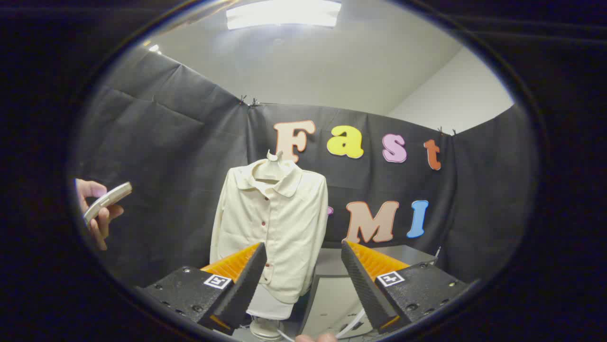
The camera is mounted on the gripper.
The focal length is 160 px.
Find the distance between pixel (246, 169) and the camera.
562 millimetres.

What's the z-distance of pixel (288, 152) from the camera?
909 millimetres.

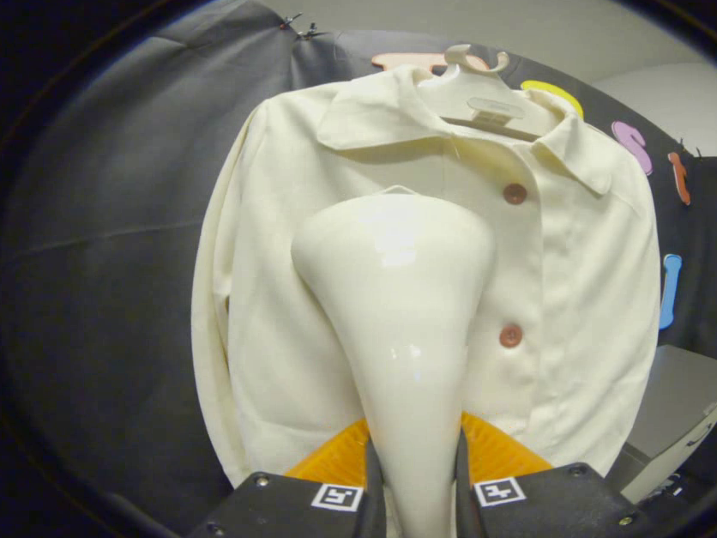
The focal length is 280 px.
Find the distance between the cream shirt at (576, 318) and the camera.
145 millimetres.

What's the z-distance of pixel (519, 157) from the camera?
139 millimetres.

